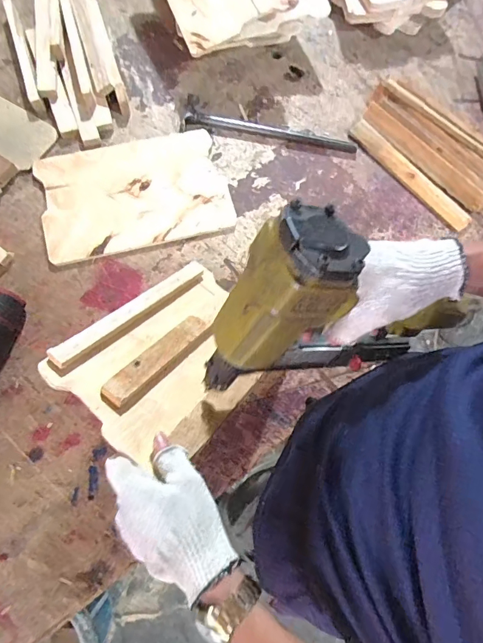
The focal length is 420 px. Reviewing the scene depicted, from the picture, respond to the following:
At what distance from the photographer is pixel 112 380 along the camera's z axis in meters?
0.446

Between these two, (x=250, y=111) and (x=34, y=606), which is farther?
(x=250, y=111)

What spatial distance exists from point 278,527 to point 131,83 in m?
0.723

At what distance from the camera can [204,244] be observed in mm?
653

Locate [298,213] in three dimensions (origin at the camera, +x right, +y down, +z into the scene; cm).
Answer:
(4.0, -7.5, 29.6)

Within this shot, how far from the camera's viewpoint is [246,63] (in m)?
0.761

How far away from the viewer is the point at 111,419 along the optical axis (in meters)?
0.434

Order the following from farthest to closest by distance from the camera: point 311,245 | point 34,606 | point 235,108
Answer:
point 235,108 > point 34,606 > point 311,245

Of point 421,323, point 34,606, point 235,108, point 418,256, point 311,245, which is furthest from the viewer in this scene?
point 235,108

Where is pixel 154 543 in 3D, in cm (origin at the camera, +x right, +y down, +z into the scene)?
(-7.3, 18.6, 35.6)

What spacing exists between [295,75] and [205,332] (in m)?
0.532

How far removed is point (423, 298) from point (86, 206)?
51.1 cm

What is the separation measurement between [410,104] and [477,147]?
133 millimetres

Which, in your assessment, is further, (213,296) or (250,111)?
(250,111)

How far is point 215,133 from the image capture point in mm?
715

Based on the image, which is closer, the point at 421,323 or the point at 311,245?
the point at 311,245

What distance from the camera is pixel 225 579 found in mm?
338

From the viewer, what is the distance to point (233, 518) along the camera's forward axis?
56.3 centimetres

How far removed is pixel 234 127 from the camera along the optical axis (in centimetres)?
71.0

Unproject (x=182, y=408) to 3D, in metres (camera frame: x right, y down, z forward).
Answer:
(-0.065, 0.096, 0.471)

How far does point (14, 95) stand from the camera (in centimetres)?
70.1

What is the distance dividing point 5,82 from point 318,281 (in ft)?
2.365

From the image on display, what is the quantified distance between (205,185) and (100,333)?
1.048 ft
